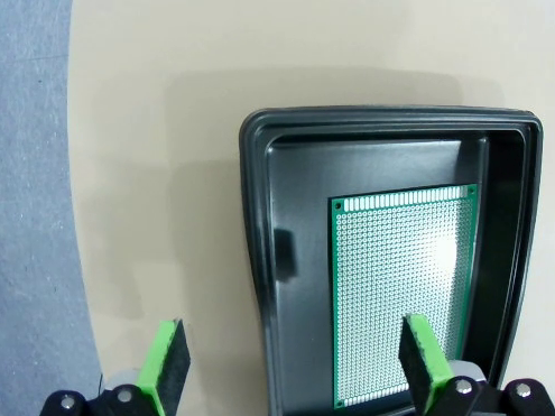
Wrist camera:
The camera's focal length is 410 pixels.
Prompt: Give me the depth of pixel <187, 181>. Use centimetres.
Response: approx. 16.1 centimetres

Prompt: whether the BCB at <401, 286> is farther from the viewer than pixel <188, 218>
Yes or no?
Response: yes

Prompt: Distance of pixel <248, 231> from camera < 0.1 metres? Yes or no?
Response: no

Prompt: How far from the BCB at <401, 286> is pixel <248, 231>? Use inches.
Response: approx. 3.8 inches

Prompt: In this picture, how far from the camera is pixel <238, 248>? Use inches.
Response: approx. 6.8 inches

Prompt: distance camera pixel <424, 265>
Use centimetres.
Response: approx. 19.7 centimetres

